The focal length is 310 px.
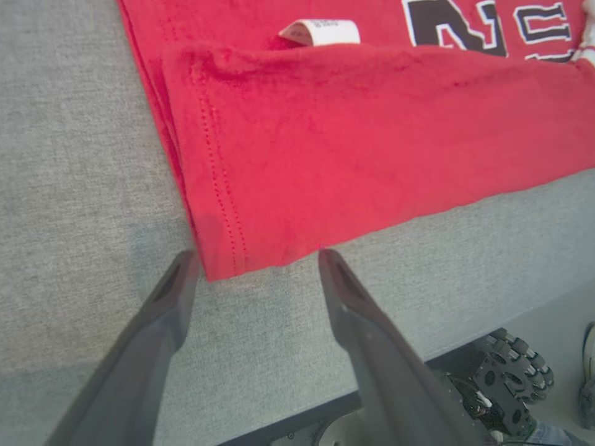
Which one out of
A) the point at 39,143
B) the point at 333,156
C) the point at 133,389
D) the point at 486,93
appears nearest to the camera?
the point at 133,389

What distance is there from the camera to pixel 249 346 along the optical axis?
150mm

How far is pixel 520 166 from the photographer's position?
0.202 m

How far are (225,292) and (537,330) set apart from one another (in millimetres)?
824

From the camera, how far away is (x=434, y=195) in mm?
174

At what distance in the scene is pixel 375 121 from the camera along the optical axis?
157 millimetres

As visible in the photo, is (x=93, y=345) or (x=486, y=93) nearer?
(x=93, y=345)

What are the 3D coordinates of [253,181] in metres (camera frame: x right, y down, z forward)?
(-0.019, -0.018, 0.132)

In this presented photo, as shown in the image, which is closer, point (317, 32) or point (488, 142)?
point (317, 32)

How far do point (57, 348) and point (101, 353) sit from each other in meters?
0.017

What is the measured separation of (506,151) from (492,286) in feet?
0.302

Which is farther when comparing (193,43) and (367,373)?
(193,43)

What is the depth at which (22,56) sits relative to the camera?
10.1 cm

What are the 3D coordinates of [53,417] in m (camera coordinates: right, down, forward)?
(-0.102, 0.083, 0.118)

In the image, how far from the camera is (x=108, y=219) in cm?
11.6

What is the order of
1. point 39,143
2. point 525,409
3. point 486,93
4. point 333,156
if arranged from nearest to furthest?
point 39,143 < point 333,156 < point 486,93 < point 525,409

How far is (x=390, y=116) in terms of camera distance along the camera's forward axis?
0.160 m

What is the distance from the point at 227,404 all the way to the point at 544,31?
0.306 m

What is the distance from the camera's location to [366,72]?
0.143 meters

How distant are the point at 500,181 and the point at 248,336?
6.74 inches

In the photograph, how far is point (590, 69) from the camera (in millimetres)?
216

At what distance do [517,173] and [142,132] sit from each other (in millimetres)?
216

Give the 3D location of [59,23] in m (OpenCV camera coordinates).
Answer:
(-0.093, -0.079, 0.106)
